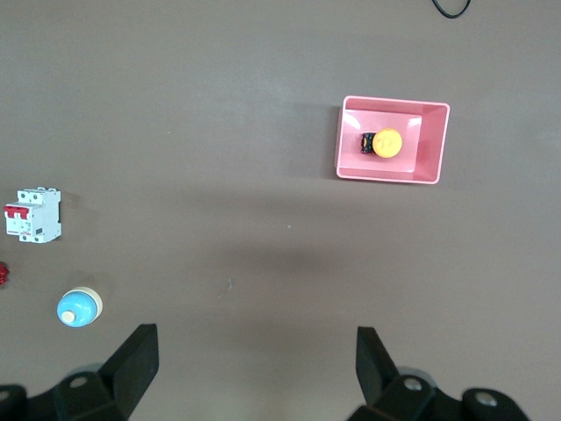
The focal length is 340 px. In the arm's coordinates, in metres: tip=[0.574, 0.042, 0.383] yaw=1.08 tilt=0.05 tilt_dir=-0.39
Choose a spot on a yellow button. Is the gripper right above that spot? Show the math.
Yellow button: at (387, 144)
Going straight down, the gripper lands at: (272, 210)
Gap right in the picture: about 0.156 m
Gap up in the picture: about 0.099 m
Picture right, in the arm's axes = (cos(yaw), sin(yaw)) = (cos(1.08), sin(1.08)) = (0.471, 0.882)
Picture up, in the arm's axes = (-sin(yaw), cos(yaw)) = (-0.882, 0.471)
Move = gap right * picture right + gap up * picture up = 0.156 * (0.471, 0.882) + 0.099 * (-0.882, 0.471) = (-0.014, 0.184) m
New position = tip + move = (0.574, 0.042) + (-0.014, 0.184) = (0.560, 0.226) m
Distance to move = sqrt((-0.014)^2 + 0.184^2) = 0.185 m
Lined up (within 0.02 m)? 0.185 >= 0.02, so no
